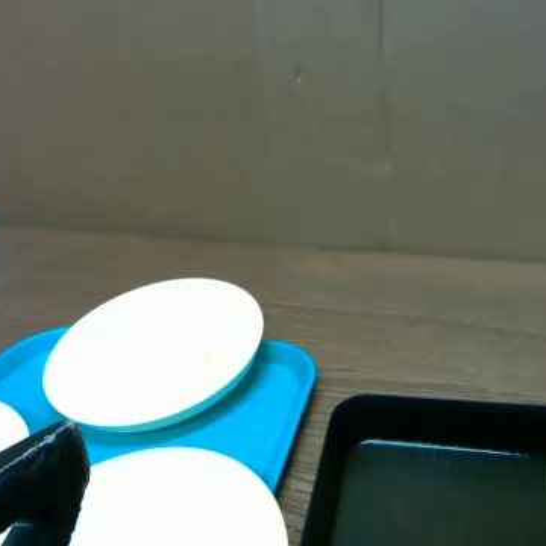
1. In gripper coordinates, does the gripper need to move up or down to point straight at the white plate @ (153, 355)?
It's down.
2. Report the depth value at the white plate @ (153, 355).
Close to 443 mm.
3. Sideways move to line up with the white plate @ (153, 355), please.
Something like 152 mm left.
